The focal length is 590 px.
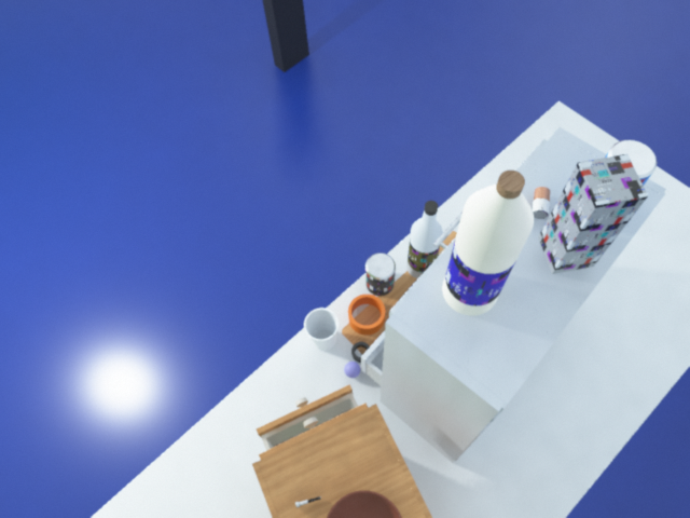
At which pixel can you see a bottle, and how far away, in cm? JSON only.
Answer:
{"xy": [487, 244], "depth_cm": 72.5}

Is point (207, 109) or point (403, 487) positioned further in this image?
point (207, 109)

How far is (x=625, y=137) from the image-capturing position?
248.8 centimetres

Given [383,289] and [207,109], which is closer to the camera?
[383,289]

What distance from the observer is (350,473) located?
0.964 metres

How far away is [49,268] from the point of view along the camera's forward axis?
230.7cm

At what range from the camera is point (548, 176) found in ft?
3.422

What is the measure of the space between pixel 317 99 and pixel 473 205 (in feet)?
6.695

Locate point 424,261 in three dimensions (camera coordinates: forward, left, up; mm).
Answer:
(1460, -197, -7)

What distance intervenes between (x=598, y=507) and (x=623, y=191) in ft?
4.755

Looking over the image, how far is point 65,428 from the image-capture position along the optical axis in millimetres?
2023

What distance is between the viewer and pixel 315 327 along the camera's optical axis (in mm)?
1462

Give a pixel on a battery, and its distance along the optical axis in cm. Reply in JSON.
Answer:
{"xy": [541, 202], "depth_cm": 98.9}

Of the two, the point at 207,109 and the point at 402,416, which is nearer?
the point at 402,416

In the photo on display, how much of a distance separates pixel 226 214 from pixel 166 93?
733mm

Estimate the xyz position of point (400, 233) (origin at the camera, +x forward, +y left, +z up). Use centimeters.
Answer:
(231.9, -21.9, 10.0)

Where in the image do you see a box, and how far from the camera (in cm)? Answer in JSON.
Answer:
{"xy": [591, 213], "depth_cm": 78.8}

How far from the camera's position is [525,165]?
1.055 m

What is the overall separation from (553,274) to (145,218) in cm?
185.1

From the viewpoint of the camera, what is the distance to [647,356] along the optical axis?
4.714ft
